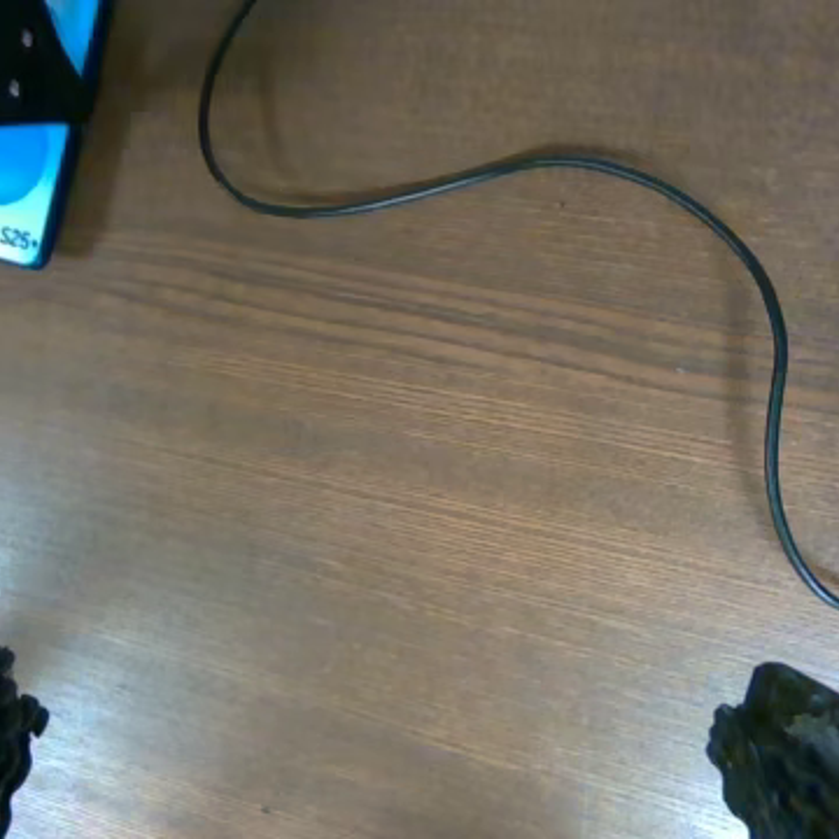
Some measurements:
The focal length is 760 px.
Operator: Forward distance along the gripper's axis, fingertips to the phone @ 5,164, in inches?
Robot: Estimated 12.9 in.
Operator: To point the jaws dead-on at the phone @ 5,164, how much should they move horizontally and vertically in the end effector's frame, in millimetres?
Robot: The sideways and vertical offset from the gripper's axis to the phone @ 5,164 is 194 mm left and 30 mm up.
